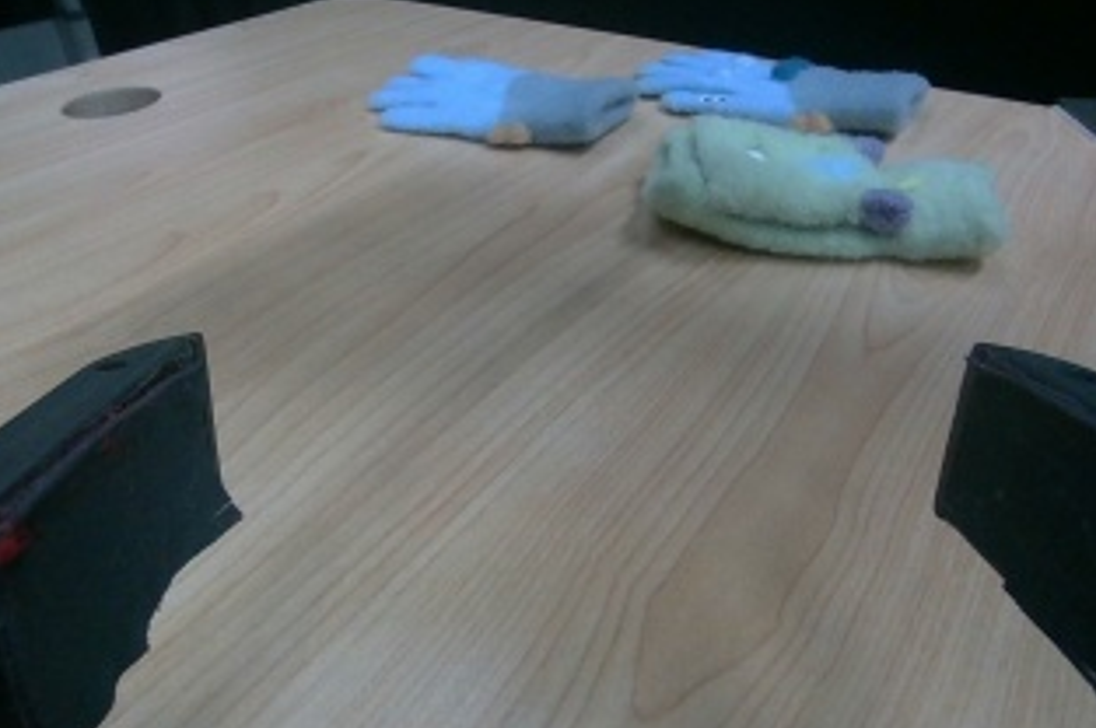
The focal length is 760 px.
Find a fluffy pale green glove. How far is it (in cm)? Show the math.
Position in the image: (779, 190)
Endpoints: (652, 169), (1008, 228)
Apparent size = sqrt((1008 - 652)**2 + (228 - 169)**2) = 361 px
True size ~ 11.4 cm
Depth = focal length * true size / apparent size = 760 * 11.4 / 361 = 24.0 cm
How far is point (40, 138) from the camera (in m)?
0.363
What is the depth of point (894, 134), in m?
0.328
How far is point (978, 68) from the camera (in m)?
0.429
